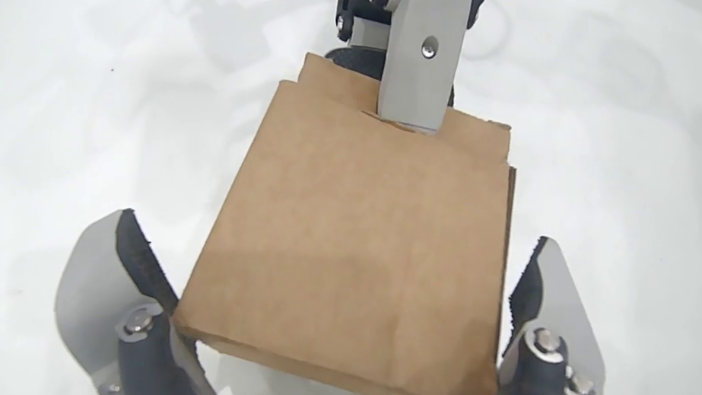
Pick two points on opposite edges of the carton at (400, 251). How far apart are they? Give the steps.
Actual size: about 8.1 cm
Endpoints: (231, 189), (502, 289)
Apparent size = sqrt((502 - 231)^2 + (289 - 189)^2) = 289 px
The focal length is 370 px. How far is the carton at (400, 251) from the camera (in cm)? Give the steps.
Distance from the camera = focal length * actual size / apparent size = 370 * 8.1 / 289 = 10.4 cm
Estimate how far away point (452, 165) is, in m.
0.117
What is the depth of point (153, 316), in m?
0.080
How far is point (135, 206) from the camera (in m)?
0.173
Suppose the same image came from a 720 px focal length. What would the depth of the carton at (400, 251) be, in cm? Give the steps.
Distance from the camera = focal length * actual size / apparent size = 720 * 8.1 / 289 = 20.2 cm
